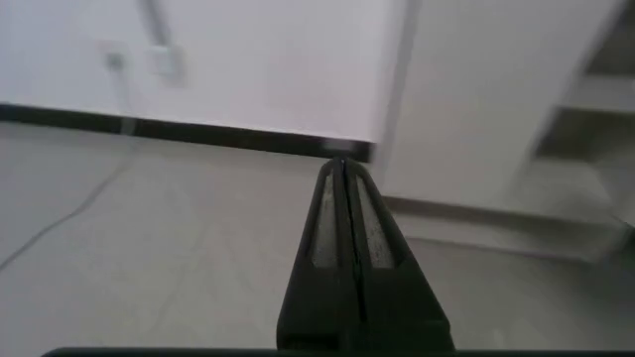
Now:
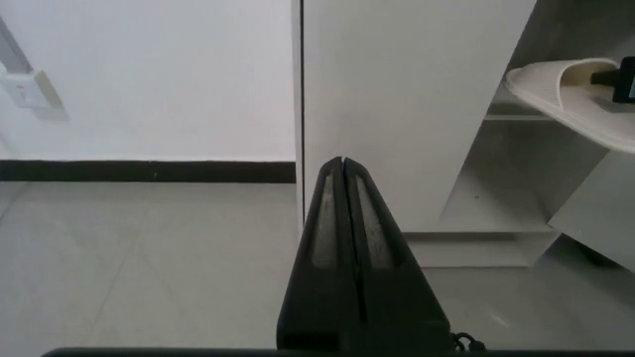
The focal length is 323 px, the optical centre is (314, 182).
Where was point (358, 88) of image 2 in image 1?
[454, 66]
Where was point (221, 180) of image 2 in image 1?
[301, 152]
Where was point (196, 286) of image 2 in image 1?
[279, 234]
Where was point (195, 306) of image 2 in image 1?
[278, 250]
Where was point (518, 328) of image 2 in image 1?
[571, 310]
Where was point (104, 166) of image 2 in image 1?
[206, 129]
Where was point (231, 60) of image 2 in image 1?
[330, 45]
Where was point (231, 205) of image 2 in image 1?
[309, 174]
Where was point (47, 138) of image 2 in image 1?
[167, 102]
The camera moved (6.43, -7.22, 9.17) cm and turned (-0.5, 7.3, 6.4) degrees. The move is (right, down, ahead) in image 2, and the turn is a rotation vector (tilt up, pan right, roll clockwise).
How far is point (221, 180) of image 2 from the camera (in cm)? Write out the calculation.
Match in image 1: (301, 152)
Lens distortion: small
Corrected for the turn = (301, 152) rotated by (0.5, -7.3, -6.4) degrees = (256, 153)
Disparity in x = 256 - 221 = 35 px
Pixels from centre = 256 - 314 = -58 px
Depth = (focal length × move right - pixels from centre × move ahead) / disparity = (323 × 6.43 - (-58) × 9.17) / 35 = (2076.89 - (-531.86)) / 35 = 2608.75 / 35 = 74.5 cm
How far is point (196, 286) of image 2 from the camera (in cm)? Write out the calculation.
Match in image 1: (279, 234)
Lens distortion: small
Corrected for the turn = (279, 234) rotated by (0.5, -7.3, -6.4) degrees = (243, 238)
Disparity in y = 238 - 286 = -48 px
Pixels from centre = 238 - 182 = 56 px
Depth = (focal length × move down - pixels from centre × move ahead) / disparity = (323 × (-7.22) - 56 × 9.17) / (-48) = (-2332.06 - 513.52) / (-48) = -2845.58 / (-48) = 59.3 cm
